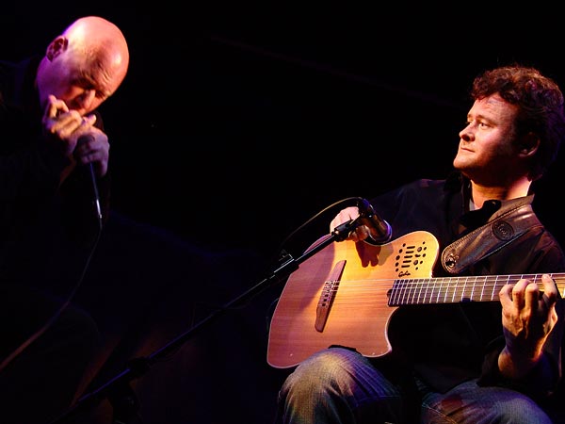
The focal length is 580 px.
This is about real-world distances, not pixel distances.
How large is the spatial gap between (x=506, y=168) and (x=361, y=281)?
2.73 feet

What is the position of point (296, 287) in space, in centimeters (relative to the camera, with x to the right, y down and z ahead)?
(7, 38, 289)

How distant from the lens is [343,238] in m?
2.47

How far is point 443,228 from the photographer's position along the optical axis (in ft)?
8.55

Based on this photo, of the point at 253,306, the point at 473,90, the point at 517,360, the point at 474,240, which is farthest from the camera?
the point at 253,306

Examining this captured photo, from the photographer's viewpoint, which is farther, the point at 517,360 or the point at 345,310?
the point at 345,310

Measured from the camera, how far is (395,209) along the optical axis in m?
2.94

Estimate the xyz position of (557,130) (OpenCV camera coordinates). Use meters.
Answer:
(1.31, -0.39, 2.77)

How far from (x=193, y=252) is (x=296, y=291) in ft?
4.01

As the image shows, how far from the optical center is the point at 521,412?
6.19ft

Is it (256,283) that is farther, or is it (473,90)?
(473,90)

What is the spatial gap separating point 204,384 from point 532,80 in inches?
98.3

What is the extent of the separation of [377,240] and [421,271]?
0.83 ft

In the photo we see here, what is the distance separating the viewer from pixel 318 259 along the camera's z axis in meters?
2.93

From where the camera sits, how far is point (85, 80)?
9.76 feet

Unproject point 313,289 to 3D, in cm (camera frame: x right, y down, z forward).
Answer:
(15, 37, 277)

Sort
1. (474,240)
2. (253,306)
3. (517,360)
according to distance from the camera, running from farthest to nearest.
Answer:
1. (253,306)
2. (474,240)
3. (517,360)

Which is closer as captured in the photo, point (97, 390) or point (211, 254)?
point (97, 390)

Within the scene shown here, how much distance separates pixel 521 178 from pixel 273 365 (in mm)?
1413

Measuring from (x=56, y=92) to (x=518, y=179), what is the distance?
2.29 meters

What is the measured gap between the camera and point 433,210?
2.71 meters

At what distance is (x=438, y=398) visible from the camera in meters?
2.15

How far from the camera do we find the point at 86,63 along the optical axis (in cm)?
298
